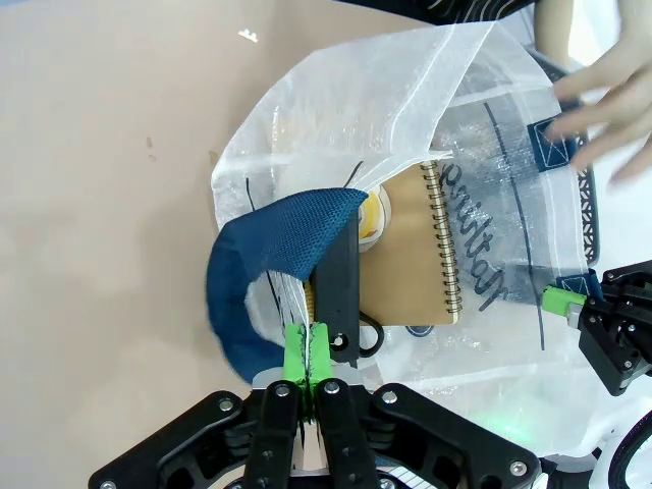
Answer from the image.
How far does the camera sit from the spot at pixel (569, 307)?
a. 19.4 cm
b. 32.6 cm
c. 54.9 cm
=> a
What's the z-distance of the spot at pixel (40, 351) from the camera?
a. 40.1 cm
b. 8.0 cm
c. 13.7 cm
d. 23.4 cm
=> d
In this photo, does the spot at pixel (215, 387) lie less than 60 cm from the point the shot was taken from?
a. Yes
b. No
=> a
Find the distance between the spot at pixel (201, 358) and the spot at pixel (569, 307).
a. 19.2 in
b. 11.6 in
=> b
